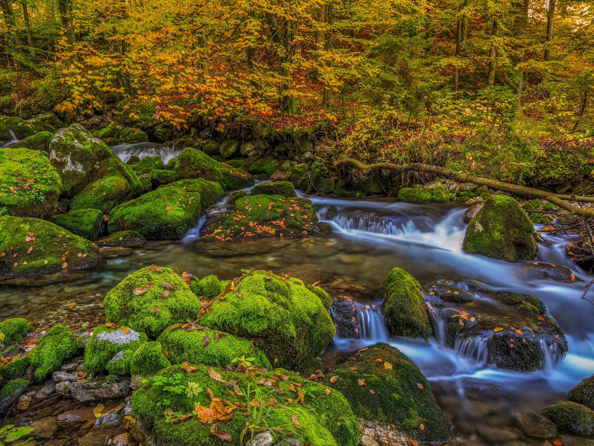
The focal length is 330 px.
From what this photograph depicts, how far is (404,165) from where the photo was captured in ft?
34.5

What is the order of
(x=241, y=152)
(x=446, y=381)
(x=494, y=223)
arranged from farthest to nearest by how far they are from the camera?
(x=241, y=152), (x=494, y=223), (x=446, y=381)

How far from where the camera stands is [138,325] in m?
3.31

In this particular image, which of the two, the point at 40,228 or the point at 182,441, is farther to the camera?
the point at 40,228

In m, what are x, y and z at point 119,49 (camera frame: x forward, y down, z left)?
(19.35, -10.43, 10.74)

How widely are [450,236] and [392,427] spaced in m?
7.31

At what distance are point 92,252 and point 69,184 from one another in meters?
3.44

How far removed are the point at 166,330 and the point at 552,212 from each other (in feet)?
21.5

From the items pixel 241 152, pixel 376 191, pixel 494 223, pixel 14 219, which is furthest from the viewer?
pixel 241 152

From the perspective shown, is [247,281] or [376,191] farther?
[376,191]

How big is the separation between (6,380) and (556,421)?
18.7 ft

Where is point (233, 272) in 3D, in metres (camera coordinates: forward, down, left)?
(7.18, 1.09, 1.42)

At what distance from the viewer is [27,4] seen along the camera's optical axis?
13.6 metres

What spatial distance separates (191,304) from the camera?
3606 mm

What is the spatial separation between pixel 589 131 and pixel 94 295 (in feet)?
42.9

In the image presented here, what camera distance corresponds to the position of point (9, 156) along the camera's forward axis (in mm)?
7644

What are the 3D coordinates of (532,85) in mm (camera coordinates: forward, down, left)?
(18984, -7696, -13180)

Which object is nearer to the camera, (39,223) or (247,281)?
(247,281)

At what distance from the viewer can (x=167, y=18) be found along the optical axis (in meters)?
11.4

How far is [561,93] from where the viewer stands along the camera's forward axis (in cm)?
1349

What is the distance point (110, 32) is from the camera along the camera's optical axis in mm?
15593

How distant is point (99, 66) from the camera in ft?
36.8

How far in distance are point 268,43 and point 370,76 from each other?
4.17 m
